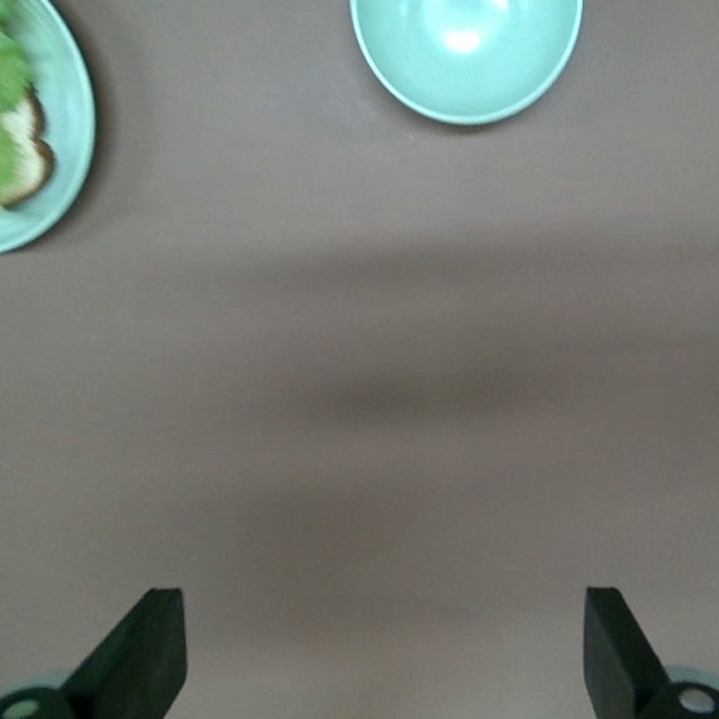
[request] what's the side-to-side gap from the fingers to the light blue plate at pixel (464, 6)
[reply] Best guess: 1.3 inches right.
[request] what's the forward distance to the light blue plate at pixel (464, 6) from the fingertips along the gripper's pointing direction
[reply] Approximately 11.3 inches.
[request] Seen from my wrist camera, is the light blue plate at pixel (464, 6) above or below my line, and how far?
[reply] Offset is 10.0 inches up.
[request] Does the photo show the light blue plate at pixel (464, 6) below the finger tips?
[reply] No.
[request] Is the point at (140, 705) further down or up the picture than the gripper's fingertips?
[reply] The point at (140, 705) is further down in the picture.
